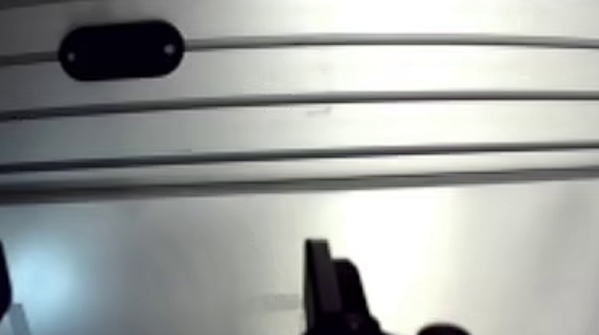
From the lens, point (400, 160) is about 551 mm away.
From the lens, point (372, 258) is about 575 mm away.
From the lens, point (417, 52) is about 512 mm away.
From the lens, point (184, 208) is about 534 mm away.
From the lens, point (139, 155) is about 526 mm away.
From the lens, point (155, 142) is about 523 mm away.
